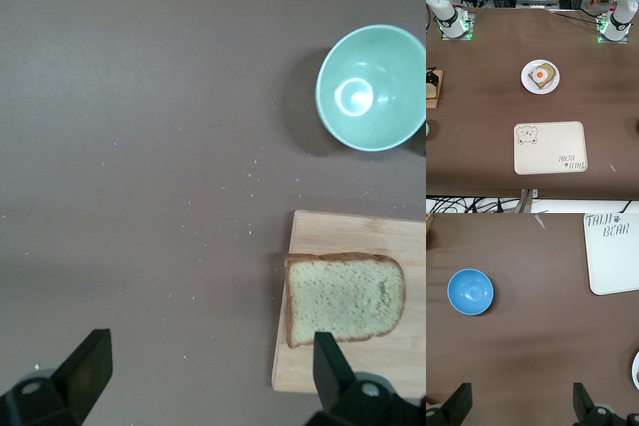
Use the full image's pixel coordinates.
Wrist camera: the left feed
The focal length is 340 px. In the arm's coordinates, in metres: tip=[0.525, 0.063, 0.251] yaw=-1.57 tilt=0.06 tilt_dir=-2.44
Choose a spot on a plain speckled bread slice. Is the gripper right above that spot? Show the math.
Plain speckled bread slice: at (346, 298)
Going straight down, the gripper lands at: (218, 230)
Gap right in the picture ≈ 0.147 m
Gap up in the picture ≈ -0.078 m
Picture right, in the arm's axes = (cos(yaw), sin(yaw)) = (cos(-1.57), sin(-1.57)) = (0.001, -1.000)
Picture up, in the arm's axes = (-sin(yaw), cos(yaw)) = (1.000, 0.001)
Move = gap right · picture right + gap up · picture up = 0.147 · (0.001, -1.000) + (-0.078) · (1.000, 0.001) = (-0.078, -0.147) m
Goal = tip + move = (0.525, 0.063) + (-0.078, -0.147) = (0.447, -0.084) m
Distance to move = √((-0.078)² + (-0.147)²) = 0.166 m
Lined up (within 0.02 m)? 0.166 ≥ 0.02, so no
